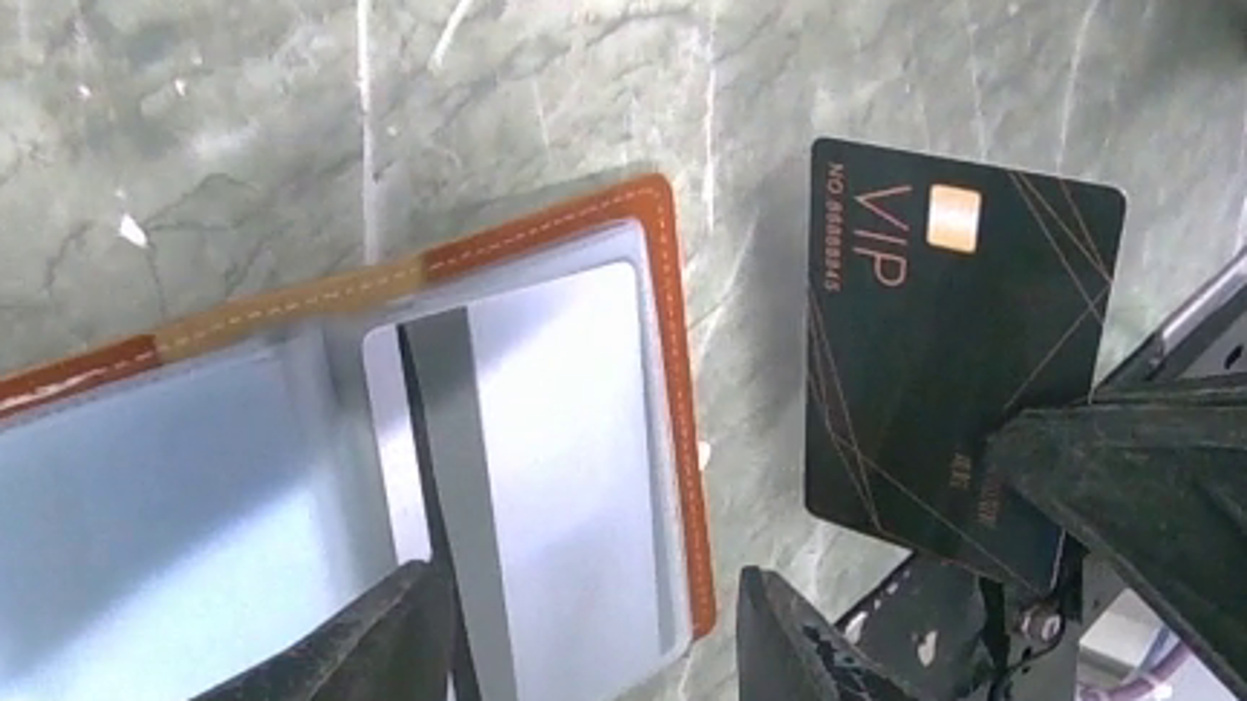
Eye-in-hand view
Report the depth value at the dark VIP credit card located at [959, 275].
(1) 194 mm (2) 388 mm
1

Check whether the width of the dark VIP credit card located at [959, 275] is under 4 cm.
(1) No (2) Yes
1

